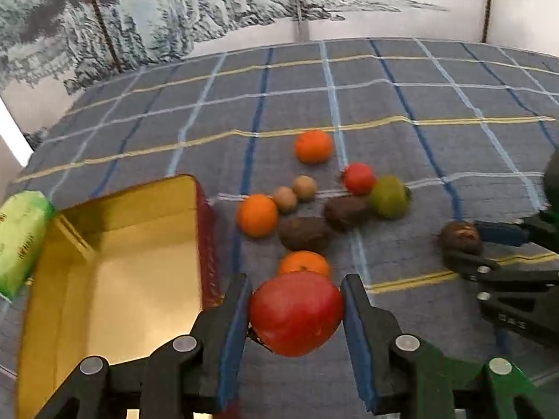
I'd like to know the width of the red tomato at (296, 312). 0.032 m
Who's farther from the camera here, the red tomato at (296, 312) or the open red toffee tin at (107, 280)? The open red toffee tin
